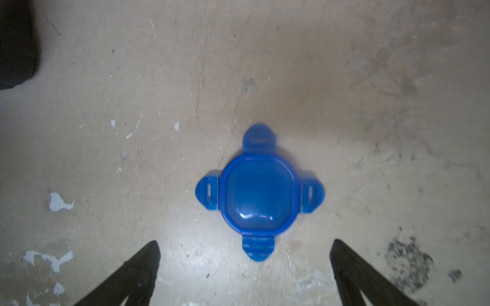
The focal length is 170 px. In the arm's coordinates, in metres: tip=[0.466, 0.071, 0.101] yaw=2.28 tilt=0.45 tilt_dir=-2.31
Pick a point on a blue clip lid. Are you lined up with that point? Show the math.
Blue clip lid: at (259, 193)
Going straight down, the gripper lands at: (249, 203)
Gap right in the picture ≈ 0.010 m
Gap up in the picture ≈ 0.010 m
Picture right, in the arm's axes = (cos(yaw), sin(yaw)) = (cos(2.28), sin(2.28)) = (-0.651, 0.759)
Picture up, in the arm's axes = (-sin(yaw), cos(yaw)) = (-0.759, -0.651)
Move = gap right × picture right + gap up × picture up = 0.010 × (-0.651, 0.759) + 0.010 × (-0.759, -0.651) = (-0.014, 0.001) m
New position = tip + move = (0.466, 0.071) + (-0.014, 0.001) = (0.452, 0.072) m
Length of the move = √((-0.014)² + 0.001²) = 0.014 m
Lined up (within 0.02 m)? 0.014 < 0.02, so yes
